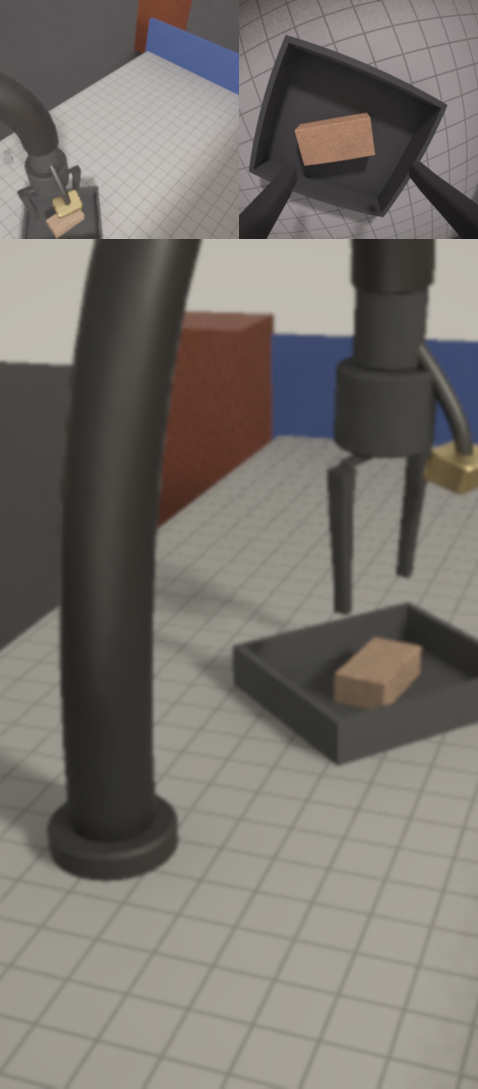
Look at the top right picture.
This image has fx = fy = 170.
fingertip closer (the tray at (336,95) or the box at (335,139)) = the box
